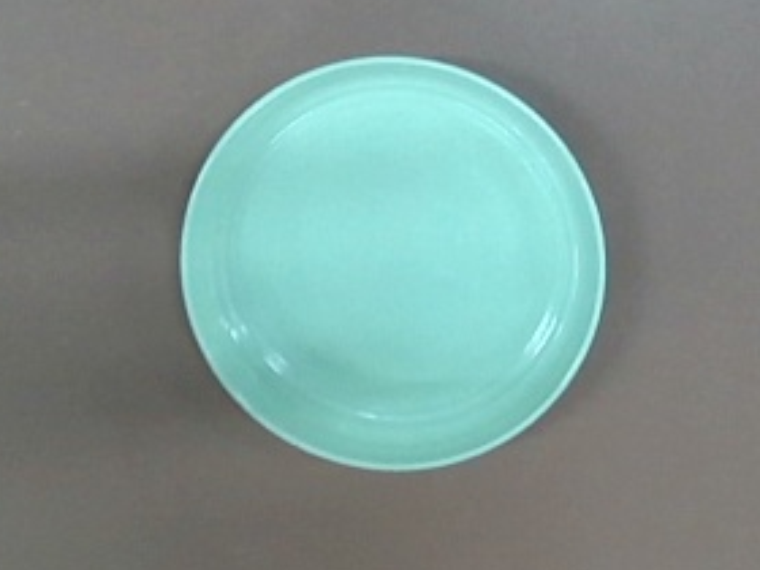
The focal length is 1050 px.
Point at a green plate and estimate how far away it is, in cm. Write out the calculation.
Position in the image: (394, 264)
Opposite edges: (180, 264), (606, 264)
Size in the image = 606 - 180 = 426 px
Physical size: about 20.1 cm
Depth = focal length * physical size / size in the image = 1050 * 20.1 / 426 = 49.5 cm
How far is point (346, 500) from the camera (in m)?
0.551
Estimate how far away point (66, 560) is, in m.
0.564
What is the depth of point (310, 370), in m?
0.525
